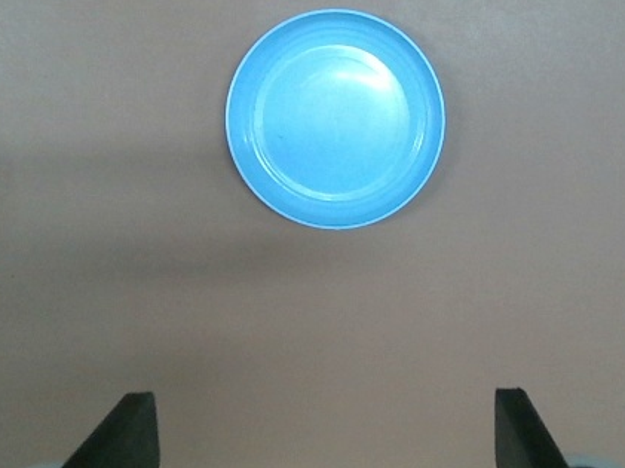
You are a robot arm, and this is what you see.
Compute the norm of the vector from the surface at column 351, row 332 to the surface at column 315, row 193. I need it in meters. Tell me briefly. Just about 0.147 m.
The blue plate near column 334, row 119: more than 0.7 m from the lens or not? No
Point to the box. I can't find the box in this picture.
